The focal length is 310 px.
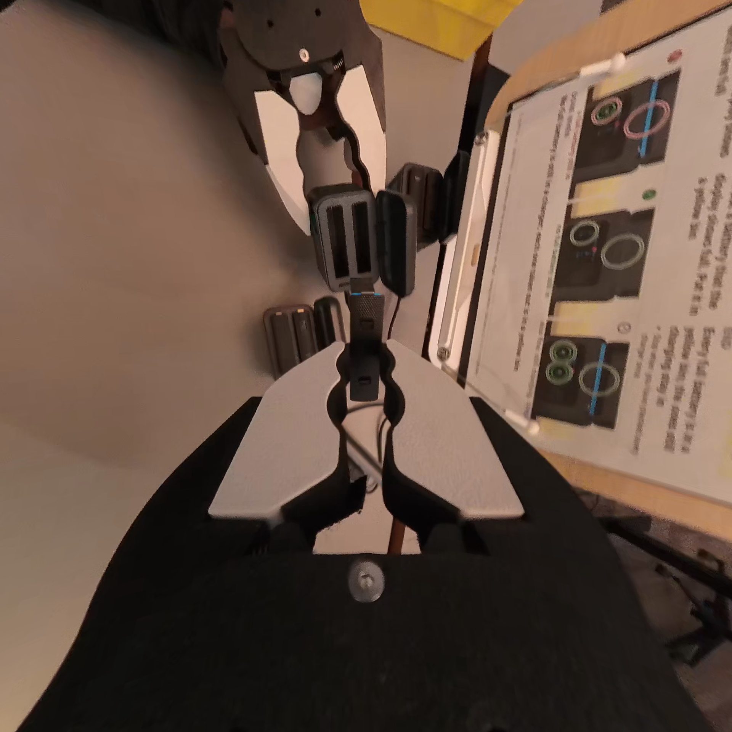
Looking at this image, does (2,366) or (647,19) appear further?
(2,366)

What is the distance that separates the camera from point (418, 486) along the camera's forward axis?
0.224 feet

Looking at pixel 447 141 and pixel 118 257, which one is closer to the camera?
pixel 118 257

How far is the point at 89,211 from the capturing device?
0.892 feet

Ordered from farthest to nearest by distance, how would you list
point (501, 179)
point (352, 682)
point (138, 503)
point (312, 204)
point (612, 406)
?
point (138, 503) → point (501, 179) → point (312, 204) → point (612, 406) → point (352, 682)

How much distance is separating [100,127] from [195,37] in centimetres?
11.3

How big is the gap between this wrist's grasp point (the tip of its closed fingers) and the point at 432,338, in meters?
0.254

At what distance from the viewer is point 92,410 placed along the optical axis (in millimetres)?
285

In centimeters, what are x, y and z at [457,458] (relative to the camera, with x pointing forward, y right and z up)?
(7.5, 2.2, -2.3)

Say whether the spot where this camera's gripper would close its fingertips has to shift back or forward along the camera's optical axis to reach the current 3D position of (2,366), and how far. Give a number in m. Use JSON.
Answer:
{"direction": "forward", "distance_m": 0.118}

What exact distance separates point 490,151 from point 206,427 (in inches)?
14.55

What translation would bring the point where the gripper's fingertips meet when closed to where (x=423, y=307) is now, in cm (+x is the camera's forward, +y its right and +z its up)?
(23.5, 7.1, 6.4)

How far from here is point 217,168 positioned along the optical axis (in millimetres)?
299

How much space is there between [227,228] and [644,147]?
33.7cm

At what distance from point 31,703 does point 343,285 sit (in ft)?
1.592

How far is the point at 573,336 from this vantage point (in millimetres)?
218

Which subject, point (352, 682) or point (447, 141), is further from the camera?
point (447, 141)

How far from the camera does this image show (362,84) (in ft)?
0.699

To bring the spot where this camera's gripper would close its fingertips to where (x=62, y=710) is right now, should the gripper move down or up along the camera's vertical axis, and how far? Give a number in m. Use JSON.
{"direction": "down", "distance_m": 0.054}

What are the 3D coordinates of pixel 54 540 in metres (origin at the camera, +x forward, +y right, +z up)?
(0.284, -0.287, -0.161)

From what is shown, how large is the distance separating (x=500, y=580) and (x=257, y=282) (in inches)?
12.80

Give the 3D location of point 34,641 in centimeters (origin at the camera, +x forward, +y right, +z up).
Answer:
(28.5, -30.8, -25.5)

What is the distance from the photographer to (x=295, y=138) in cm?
21.7

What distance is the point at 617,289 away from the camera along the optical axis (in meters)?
0.203

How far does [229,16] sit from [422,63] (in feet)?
0.815

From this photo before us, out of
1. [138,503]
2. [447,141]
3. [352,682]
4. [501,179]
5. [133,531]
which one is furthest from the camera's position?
[447,141]

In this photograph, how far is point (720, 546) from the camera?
75.25 inches
